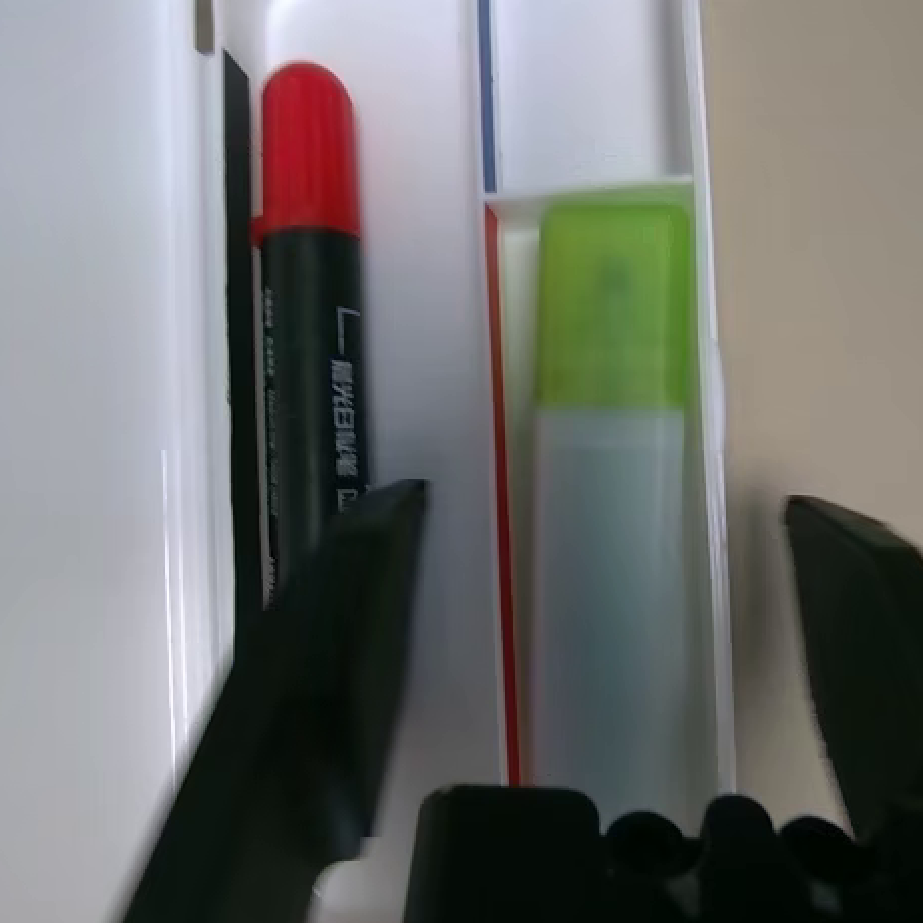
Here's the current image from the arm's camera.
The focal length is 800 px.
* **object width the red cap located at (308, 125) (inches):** 0.6
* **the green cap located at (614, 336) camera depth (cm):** 13.5
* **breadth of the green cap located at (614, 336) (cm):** 2.6
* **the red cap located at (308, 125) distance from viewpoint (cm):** 14.4
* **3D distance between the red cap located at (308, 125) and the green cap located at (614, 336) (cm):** 6.9
